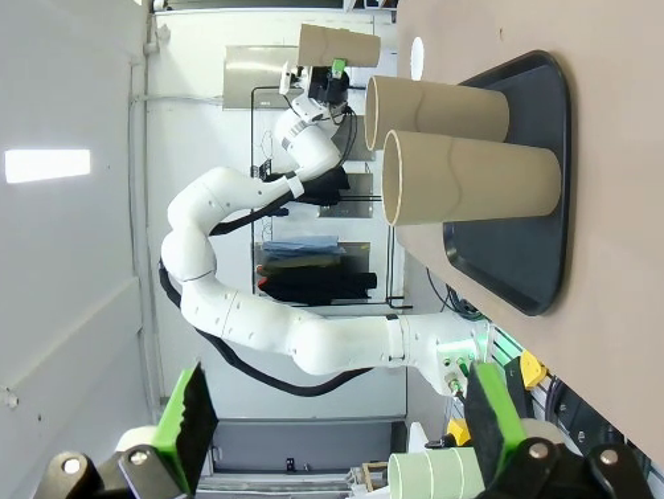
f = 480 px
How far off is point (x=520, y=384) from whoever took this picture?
0.74 m
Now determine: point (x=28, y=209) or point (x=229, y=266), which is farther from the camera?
point (x=229, y=266)
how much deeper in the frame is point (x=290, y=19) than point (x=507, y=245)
3.54 m
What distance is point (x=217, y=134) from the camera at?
4.15 m
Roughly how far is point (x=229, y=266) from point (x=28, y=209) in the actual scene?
2.17 m
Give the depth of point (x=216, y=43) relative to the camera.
4.06 m
